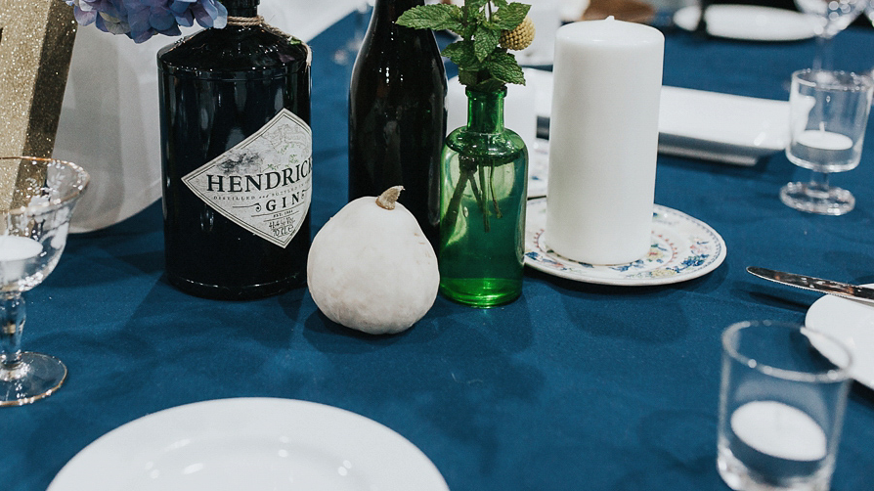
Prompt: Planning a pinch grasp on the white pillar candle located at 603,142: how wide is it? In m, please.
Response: It measures about 0.068m.

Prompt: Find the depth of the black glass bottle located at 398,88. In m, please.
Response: 0.905m, roughly.

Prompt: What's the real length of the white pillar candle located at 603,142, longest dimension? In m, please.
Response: Estimated 0.156m.

